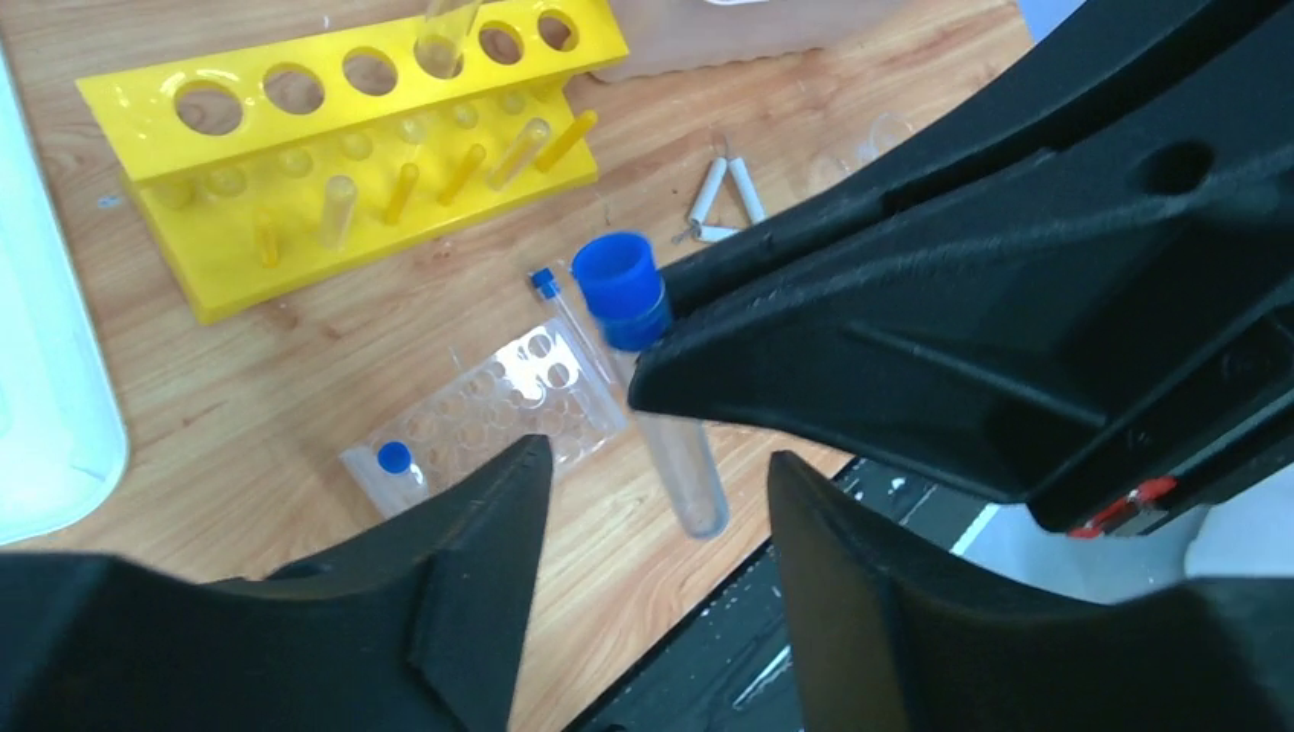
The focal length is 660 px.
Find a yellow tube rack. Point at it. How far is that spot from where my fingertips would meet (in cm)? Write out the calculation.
Where the fingertips would meet: pixel (655, 455), depth: about 14.9 cm
Yellow tube rack: pixel (226, 189), depth: about 31.4 cm
Ahead = object depth - fingertip depth = 31.4 - 14.9 = 16.5 cm
Right of the fingertips: about -20.8 cm
Down from the fingertips: about -10.7 cm
Total distance = sqrt(ahead^2 + right^2 + down^2) = sqrt(16.5^2 + (-20.8)^2 + (-10.7)^2) = 28.6 cm
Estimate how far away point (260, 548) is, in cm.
31.7
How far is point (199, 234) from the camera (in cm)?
30.7
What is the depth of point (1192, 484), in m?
0.11
